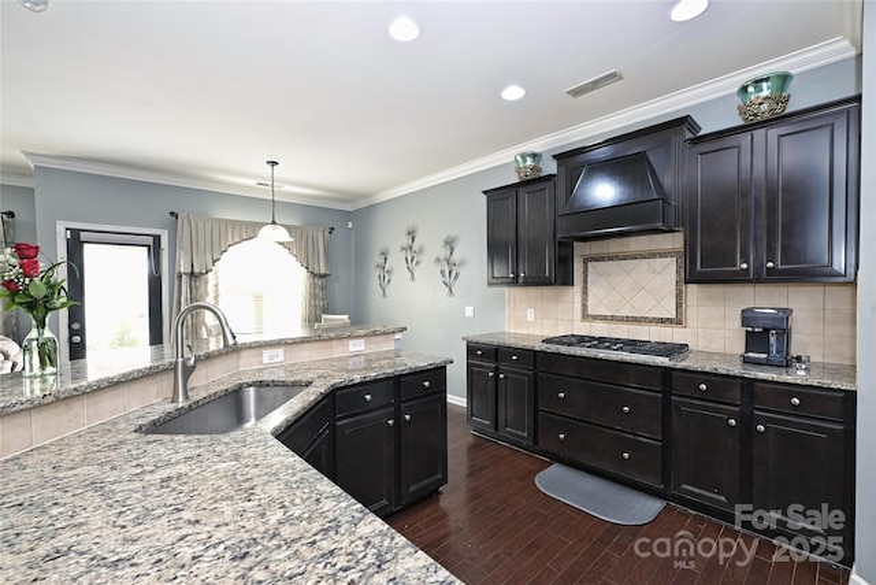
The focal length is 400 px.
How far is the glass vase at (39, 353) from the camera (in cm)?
150.7
